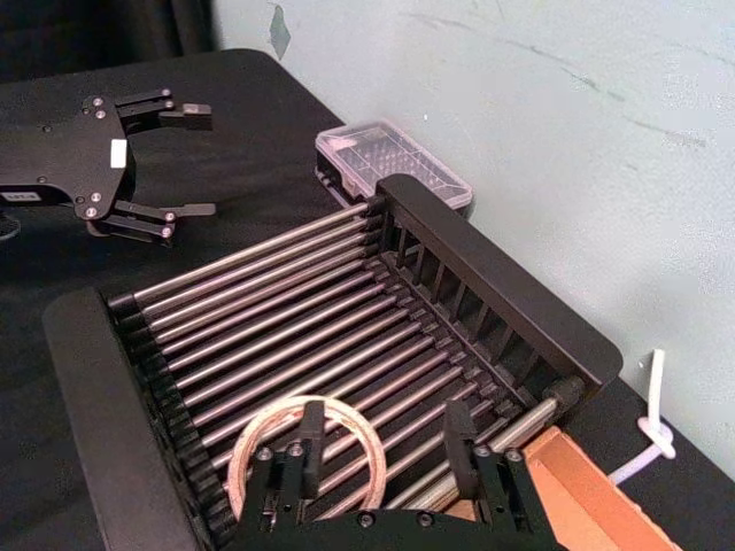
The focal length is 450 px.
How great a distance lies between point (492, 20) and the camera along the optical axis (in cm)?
33.0

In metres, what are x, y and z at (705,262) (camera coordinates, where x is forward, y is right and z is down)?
(0.268, 0.201, -0.012)

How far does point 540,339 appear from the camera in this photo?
0.264 metres

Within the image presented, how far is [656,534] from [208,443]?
260 mm

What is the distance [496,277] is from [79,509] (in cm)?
29.0

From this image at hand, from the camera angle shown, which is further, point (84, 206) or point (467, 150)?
point (467, 150)

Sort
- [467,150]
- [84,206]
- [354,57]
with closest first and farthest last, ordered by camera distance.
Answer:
[84,206], [467,150], [354,57]

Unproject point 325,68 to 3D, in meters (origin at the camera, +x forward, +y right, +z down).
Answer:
(0.569, -0.056, -0.271)

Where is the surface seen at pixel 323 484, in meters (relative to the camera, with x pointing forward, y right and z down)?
(0.273, -0.028, 0.123)

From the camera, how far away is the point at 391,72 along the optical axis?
456mm

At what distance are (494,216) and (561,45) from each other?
0.493ft

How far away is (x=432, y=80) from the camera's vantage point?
1.340 feet

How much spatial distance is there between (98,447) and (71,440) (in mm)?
115

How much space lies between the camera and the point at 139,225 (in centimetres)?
26.8

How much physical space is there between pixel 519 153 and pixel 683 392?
210 mm

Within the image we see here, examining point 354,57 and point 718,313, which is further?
point 354,57

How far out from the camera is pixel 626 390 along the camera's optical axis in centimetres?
33.6

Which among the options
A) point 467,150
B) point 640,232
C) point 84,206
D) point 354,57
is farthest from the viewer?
point 354,57

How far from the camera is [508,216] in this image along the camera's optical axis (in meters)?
0.393

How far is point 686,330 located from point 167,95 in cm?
38.0

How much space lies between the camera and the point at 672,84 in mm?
247

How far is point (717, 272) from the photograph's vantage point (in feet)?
0.870

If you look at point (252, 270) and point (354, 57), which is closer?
point (252, 270)
